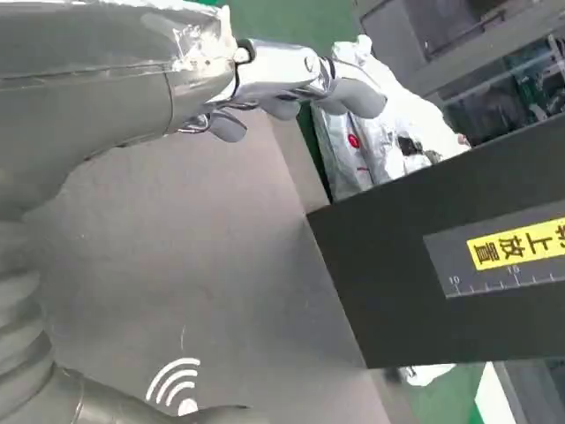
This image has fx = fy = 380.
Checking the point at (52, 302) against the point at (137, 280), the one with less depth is the point at (52, 302).
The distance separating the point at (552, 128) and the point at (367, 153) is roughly 18.6 cm.
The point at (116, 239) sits 19.8 cm from the camera.
